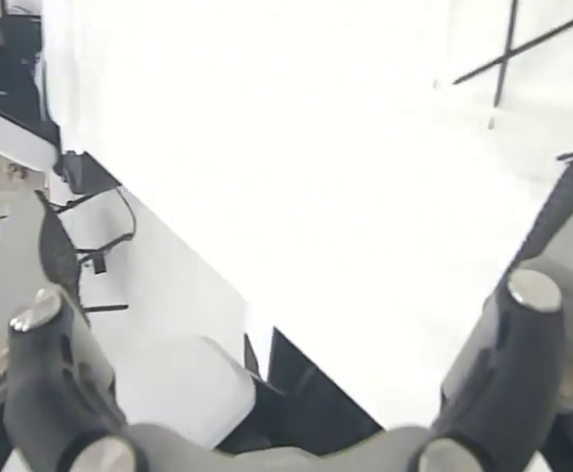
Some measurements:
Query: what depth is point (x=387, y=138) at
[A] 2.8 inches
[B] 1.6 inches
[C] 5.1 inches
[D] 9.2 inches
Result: D
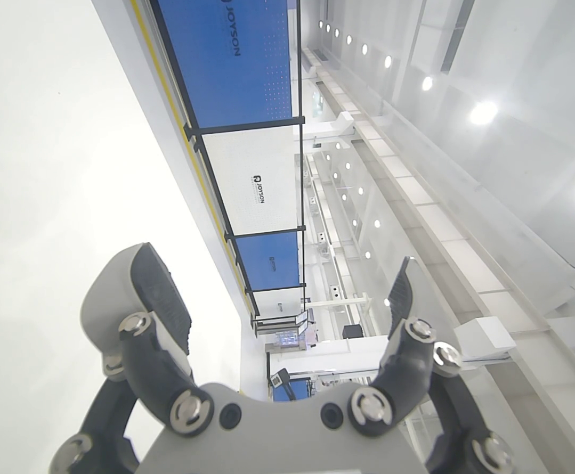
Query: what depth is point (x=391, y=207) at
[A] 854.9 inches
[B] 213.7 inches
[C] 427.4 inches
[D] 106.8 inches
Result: B
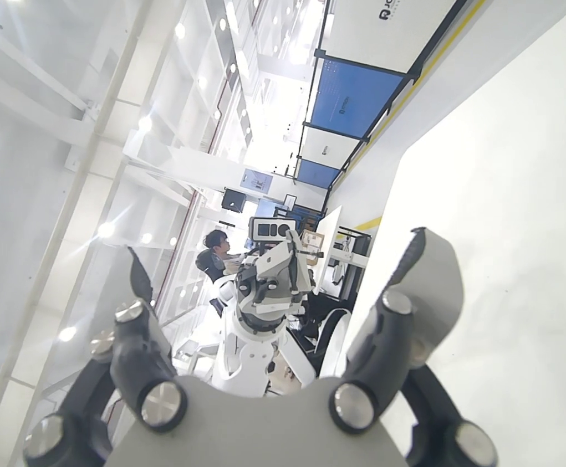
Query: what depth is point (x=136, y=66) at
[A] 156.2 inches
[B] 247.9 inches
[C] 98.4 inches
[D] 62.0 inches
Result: A
